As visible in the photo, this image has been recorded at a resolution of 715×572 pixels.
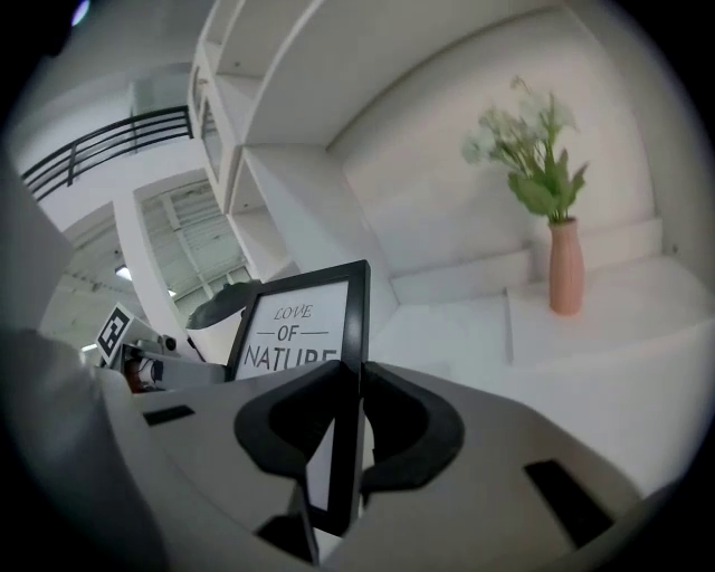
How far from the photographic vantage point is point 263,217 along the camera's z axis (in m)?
0.52

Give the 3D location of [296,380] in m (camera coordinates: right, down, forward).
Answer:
(-0.031, 0.050, 0.078)

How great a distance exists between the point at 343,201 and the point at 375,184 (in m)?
0.09

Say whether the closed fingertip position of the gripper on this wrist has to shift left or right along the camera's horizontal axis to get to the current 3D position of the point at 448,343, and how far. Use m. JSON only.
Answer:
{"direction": "right", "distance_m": 0.172}

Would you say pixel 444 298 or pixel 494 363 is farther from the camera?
pixel 444 298

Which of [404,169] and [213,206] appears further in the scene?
[213,206]

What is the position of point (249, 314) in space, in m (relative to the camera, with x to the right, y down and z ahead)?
(-0.109, 0.032, 0.155)

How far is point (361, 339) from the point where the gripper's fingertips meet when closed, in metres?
0.02

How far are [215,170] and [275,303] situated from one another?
1.825 feet

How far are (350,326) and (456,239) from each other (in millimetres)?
342

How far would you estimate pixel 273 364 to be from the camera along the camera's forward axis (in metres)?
0.13

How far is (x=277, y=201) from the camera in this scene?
0.948 ft

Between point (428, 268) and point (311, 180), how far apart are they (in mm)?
359

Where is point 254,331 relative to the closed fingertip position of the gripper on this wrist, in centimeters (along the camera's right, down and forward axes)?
(-9.2, -0.6, 4.1)

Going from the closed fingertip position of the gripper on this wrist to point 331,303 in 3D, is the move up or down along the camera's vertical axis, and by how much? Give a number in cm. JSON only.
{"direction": "up", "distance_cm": 3.7}

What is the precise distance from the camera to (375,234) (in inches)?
18.30

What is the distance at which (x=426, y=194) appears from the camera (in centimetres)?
33.4

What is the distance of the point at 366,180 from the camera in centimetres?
40.0

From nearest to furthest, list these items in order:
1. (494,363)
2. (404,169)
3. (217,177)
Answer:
1. (494,363)
2. (404,169)
3. (217,177)

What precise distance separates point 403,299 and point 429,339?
186 millimetres

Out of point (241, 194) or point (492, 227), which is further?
point (241, 194)

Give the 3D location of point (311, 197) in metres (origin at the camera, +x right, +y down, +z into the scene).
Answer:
(-0.099, -0.191, 0.344)

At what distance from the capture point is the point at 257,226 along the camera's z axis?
1.645ft

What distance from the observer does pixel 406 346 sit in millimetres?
316

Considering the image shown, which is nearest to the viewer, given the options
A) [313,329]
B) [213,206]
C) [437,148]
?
[313,329]

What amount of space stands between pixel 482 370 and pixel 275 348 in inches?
10.21

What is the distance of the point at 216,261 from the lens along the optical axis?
4.32 meters
